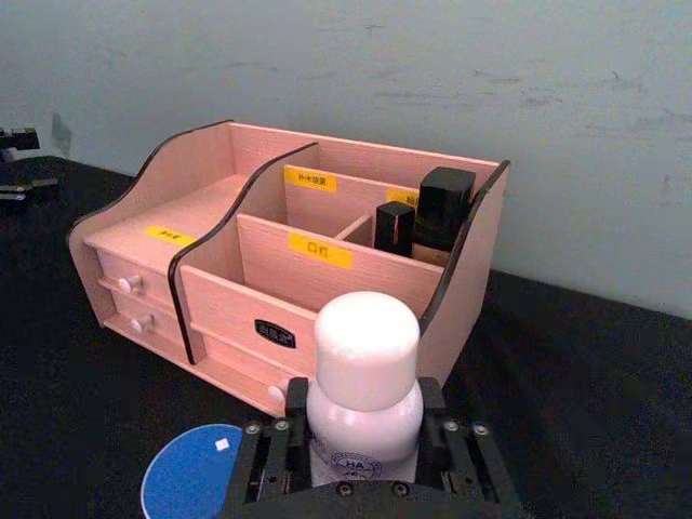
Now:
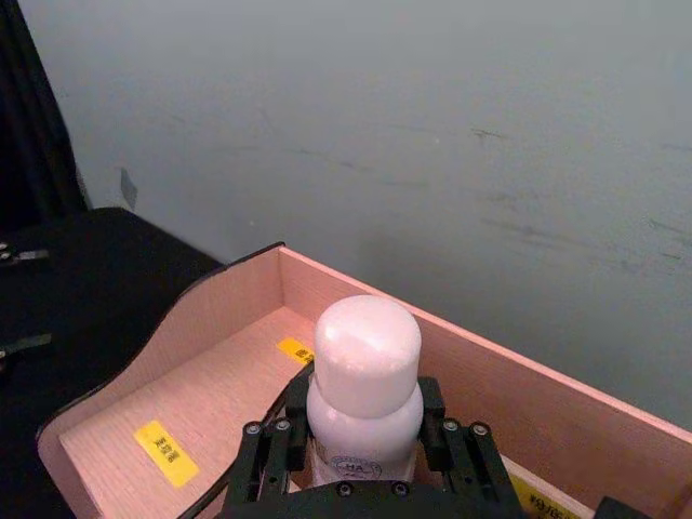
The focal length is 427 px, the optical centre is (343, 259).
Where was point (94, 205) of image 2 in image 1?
[15, 158]
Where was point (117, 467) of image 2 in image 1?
[135, 244]
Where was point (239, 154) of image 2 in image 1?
[180, 76]
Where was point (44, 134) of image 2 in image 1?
out of view
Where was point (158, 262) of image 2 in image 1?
[105, 188]
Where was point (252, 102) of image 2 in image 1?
[191, 26]
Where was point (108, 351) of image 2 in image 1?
hidden
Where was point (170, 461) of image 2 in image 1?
[174, 238]
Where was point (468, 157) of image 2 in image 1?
[363, 46]
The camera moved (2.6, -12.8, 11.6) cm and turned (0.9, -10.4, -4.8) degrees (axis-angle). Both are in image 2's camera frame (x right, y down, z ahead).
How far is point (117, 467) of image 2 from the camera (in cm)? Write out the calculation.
In image 1: (135, 244)
Lens distortion: small
Corrected for the turn = (135, 244) rotated by (-0.9, 10.4, 4.8) degrees = (226, 238)
Shift in y = 238 - 467 = -229 px
Pixels from centre = 238 - 259 = -21 px
Depth = (focal length · move down - pixels from centre · move ahead) / shift = (427 · (-12.8) - (-21) · 11.6) / (-229) = (-5465.6 - (-243.6)) / (-229) = -5222 / (-229) = 22.8 cm
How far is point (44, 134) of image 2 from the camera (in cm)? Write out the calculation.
In image 1: out of view, so can't triangulate
Estimated depth ≈ 78.2 cm
